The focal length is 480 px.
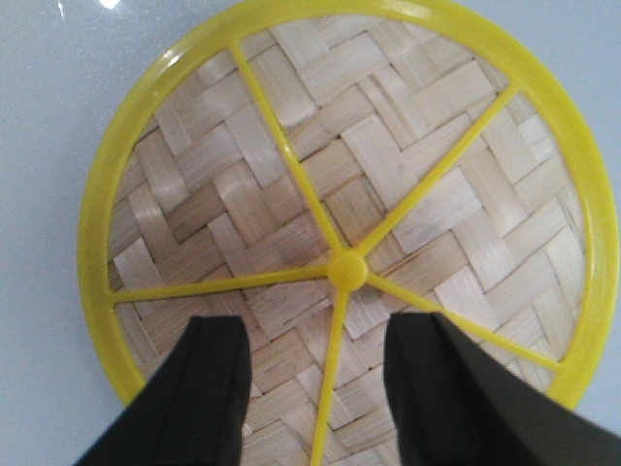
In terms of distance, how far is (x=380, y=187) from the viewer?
175 millimetres

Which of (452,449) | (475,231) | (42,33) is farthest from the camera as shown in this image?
(42,33)

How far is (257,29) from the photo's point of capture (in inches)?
7.48

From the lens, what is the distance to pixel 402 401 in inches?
3.74

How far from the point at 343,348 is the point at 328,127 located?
82mm

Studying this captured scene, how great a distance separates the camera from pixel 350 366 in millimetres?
179

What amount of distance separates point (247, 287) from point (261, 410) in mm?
49

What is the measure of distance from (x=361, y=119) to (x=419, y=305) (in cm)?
7.2

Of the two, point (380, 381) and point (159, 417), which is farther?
point (380, 381)

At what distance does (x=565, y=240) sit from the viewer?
0.188 m

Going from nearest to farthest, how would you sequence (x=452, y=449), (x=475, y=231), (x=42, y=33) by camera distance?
(x=452, y=449)
(x=475, y=231)
(x=42, y=33)

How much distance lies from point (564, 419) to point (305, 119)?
134 mm

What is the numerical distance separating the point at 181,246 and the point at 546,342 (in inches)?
5.81

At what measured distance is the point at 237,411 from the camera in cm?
9.2

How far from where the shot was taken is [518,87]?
7.44 inches

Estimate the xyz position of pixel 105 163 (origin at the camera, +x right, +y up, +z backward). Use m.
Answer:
(-0.082, 0.024, -0.195)

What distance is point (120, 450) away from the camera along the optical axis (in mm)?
71

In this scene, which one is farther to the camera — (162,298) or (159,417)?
(162,298)

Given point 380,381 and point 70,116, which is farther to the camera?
point 70,116

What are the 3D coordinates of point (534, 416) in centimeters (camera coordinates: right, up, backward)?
(3.4, -2.9, -7.2)

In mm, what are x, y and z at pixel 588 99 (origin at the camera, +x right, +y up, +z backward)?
(124, 54, -212)

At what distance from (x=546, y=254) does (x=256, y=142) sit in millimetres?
120

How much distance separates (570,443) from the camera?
66 millimetres
